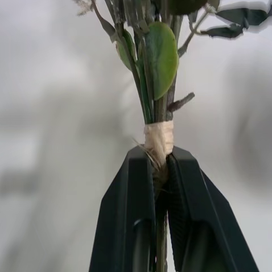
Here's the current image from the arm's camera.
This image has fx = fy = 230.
The estimated depth of the tan twine wrap at pixel 159,140 from the camera is 0.084 m.
Checking pixel 179,14 against pixel 42,155, the one with less depth is pixel 179,14.
The estimated depth of pixel 34,138 from the camera is 0.168 m.
Between pixel 25,140 and pixel 155,159, the one that lies farther from the camera is pixel 25,140.
Of pixel 20,202 and pixel 173,12, the more remote from the camera is pixel 20,202.
